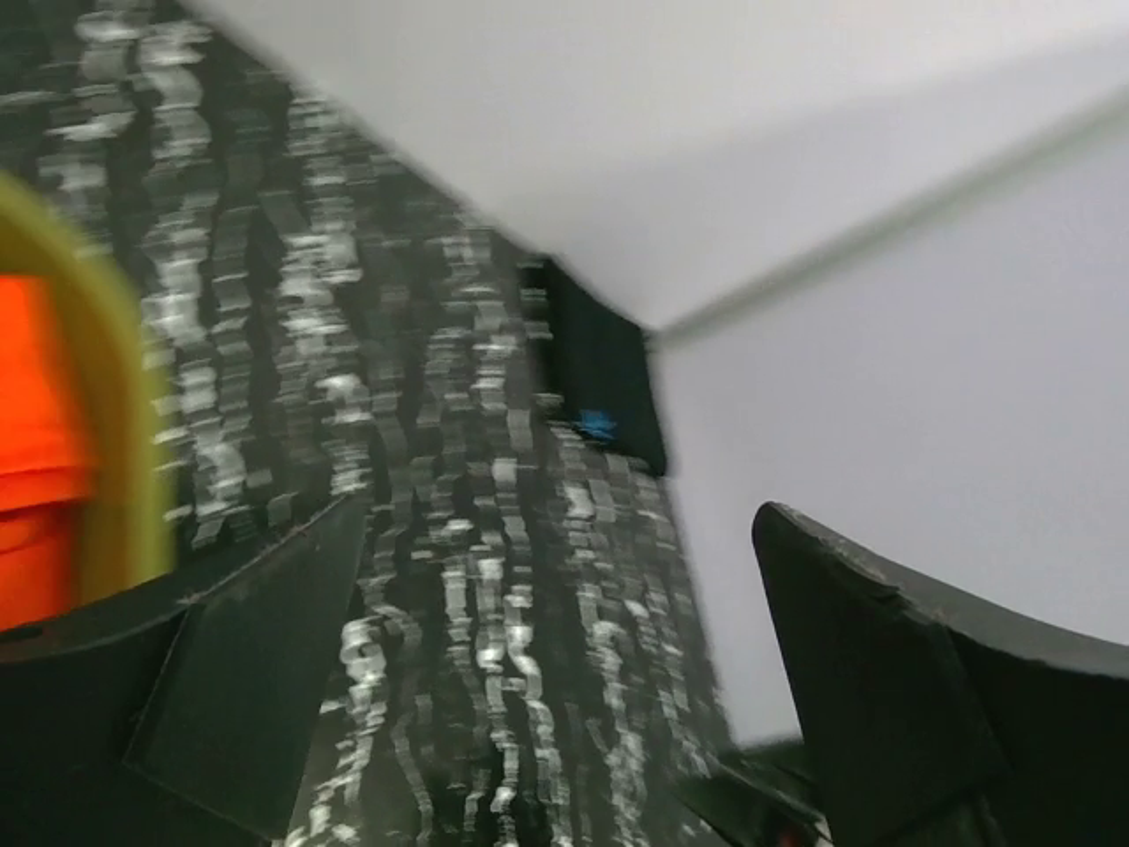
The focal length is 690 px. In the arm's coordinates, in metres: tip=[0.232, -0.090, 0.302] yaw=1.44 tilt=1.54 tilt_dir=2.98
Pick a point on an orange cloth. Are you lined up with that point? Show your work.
Orange cloth: pixel (44, 449)
Spot straight below the gripper: (12, 729)
Error right in the picture ≈ -0.067 m, after correcting for the viewing angle (in raw pixels, the point is right of the landing spot)
Error up in the picture ≈ 0.042 m
Picture right, in the arm's axes = (cos(yaw), sin(yaw)) = (cos(1.44), sin(1.44)) = (0.130, 0.991)
Picture up, in the arm's axes = (-sin(yaw), cos(yaw)) = (-0.991, 0.130)
Move = error right × picture right + error up × picture up = -0.067 × (0.130, 0.991) + 0.042 × (-0.991, 0.130) = (-0.050, -0.061) m
New position = tip + move = (0.232, -0.090) + (-0.050, -0.061) = (0.182, -0.151) m
Length of the move = √((-0.050)² + (-0.061)²) = 0.079 m
Lined up (within 0.02 m)? 0.079 ≥ 0.02, so no
